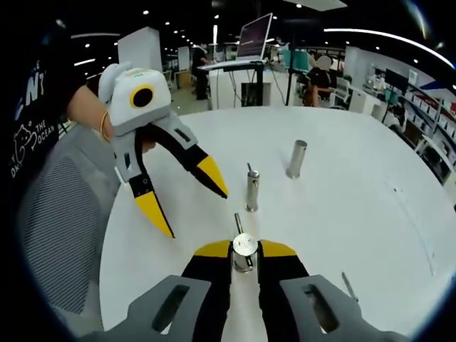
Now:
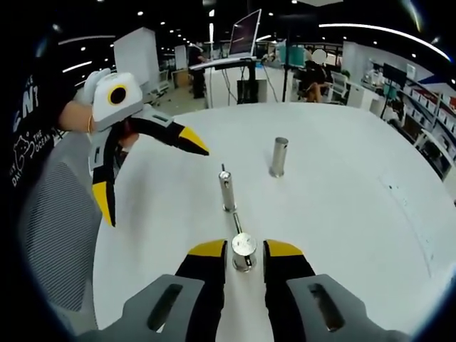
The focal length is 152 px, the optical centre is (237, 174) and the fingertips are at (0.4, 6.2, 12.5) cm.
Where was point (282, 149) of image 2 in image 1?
[301, 152]
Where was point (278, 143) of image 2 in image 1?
[299, 146]
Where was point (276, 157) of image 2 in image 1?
[295, 159]
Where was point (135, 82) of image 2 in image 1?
[164, 83]
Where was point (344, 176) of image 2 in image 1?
[353, 179]
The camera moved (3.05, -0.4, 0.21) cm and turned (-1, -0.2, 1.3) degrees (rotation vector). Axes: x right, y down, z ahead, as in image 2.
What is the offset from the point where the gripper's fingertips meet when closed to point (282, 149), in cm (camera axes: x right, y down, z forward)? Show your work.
In image 1: (301, 152)
Lens distortion: too large to triangulate
Depth ≈ 20.9 cm
Right of the camera ≈ 6.4 cm
Down from the camera ≈ -3.5 cm
Offset = (right, down, depth) − fingertips = (6.4, -3.5, 20.9) − (0.4, 6.2, 12.5) = (6.0, -9.7, 8.4) cm
Between the fingers? no
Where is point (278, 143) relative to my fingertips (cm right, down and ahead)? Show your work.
In image 1: (299, 146)
Lens distortion: too large to triangulate
Depth ≈ 20.5 cm
Right of the camera ≈ 5.8 cm
Down from the camera ≈ -4.3 cm
Offset = (right, down, depth) − fingertips = (5.8, -4.3, 20.5) − (0.4, 6.2, 12.5) = (5.4, -10.5, 8.0) cm
Between the fingers? no
